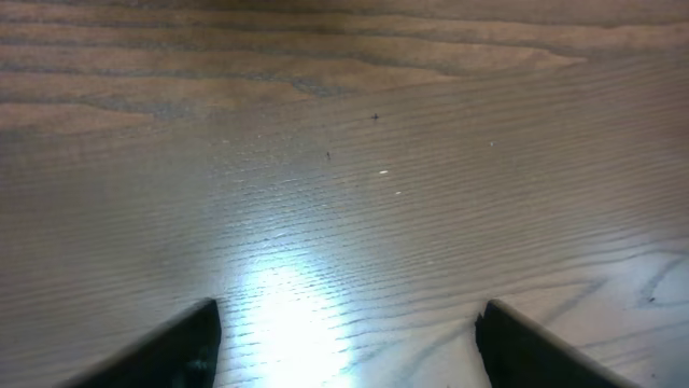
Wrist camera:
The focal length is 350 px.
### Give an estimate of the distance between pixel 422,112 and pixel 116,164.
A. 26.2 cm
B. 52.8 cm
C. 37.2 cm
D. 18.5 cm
D.

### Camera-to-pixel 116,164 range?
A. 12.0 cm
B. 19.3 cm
B.

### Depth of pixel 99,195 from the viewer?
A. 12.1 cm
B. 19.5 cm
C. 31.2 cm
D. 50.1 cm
B.

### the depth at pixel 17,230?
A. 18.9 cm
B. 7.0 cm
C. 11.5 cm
A.

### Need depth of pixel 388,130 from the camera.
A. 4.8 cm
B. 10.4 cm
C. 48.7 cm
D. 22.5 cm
D.

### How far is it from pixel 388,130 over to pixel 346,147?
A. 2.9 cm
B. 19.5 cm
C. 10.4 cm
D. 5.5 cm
A.

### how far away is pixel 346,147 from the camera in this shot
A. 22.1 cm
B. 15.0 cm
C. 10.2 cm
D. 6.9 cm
A.

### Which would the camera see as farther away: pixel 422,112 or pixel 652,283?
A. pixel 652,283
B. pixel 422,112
A.

